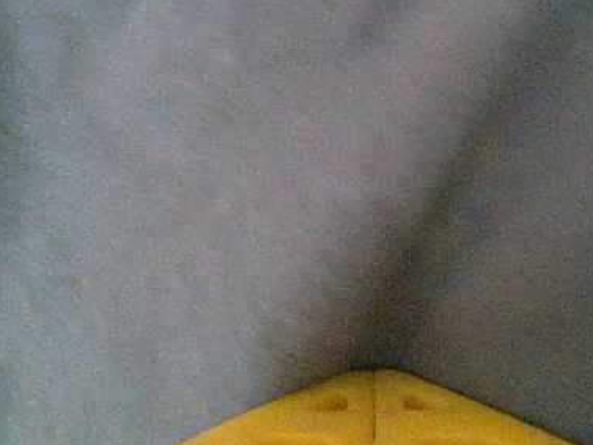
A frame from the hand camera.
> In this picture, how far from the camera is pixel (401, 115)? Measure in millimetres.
78
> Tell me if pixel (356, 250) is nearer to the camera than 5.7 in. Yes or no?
Yes.
